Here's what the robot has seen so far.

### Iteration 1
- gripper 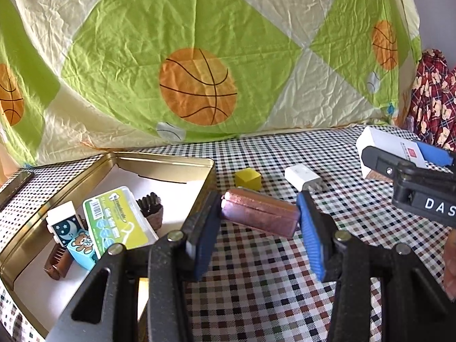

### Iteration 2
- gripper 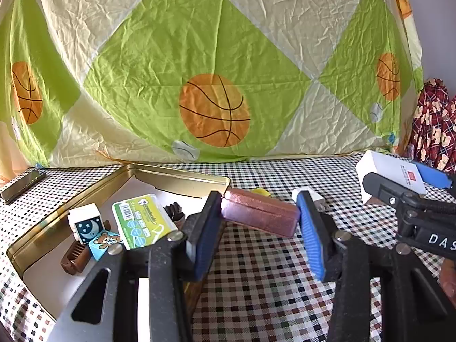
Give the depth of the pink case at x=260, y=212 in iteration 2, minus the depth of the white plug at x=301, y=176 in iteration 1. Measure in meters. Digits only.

-0.196

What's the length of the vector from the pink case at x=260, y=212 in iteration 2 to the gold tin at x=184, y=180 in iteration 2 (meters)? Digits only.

0.248

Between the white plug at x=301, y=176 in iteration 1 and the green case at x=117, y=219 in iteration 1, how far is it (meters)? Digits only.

0.242

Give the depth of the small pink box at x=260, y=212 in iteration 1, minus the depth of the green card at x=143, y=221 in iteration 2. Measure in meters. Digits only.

-0.061

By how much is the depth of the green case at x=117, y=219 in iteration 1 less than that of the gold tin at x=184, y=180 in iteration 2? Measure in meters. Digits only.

0.185

